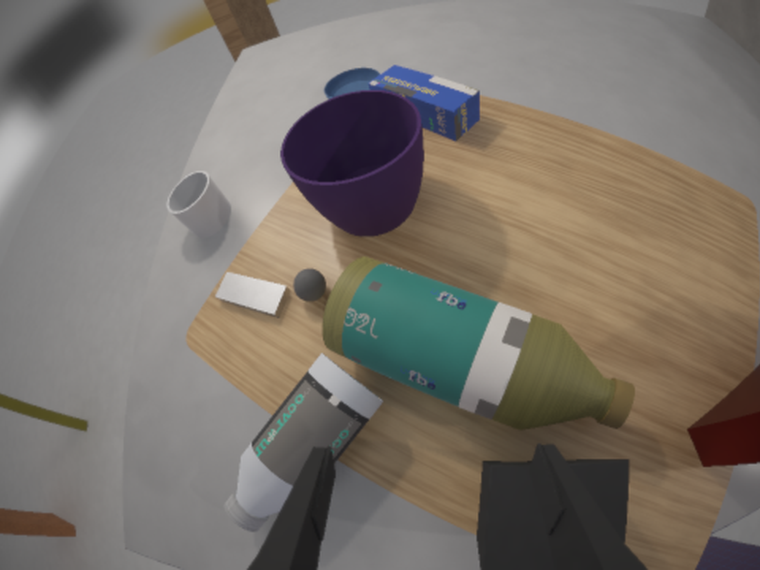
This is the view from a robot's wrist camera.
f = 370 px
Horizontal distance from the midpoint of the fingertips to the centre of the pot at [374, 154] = 23.0cm
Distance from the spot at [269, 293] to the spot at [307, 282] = 4.6cm
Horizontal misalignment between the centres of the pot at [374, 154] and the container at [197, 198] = 19.1cm
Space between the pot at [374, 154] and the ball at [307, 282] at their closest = 4.1cm
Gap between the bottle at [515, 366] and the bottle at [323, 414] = 0.5cm
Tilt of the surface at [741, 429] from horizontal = 90 deg
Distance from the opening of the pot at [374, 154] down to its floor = 8.0cm
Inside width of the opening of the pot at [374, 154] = 10.6cm
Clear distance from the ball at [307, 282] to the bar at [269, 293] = 1.1cm
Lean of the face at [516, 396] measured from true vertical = 51 deg
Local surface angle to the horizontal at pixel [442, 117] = 89 deg
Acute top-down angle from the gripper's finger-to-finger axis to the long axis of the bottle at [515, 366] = 25 deg
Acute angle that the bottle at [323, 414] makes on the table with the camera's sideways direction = 51 deg
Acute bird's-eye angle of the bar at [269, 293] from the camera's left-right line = 18 deg
